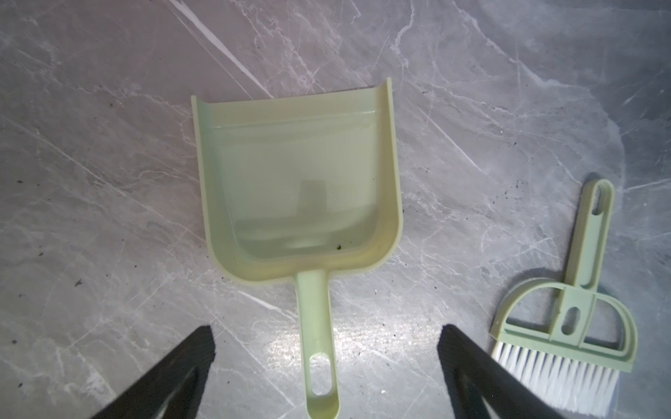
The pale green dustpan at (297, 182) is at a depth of 6.5 in.
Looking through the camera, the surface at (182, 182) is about 6.4 in away.
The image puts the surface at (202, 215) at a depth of 6.4 in.
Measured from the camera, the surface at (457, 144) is 6.8 in away.
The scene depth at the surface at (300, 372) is 6.6 in.
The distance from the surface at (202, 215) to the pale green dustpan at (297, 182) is 2.7 in.
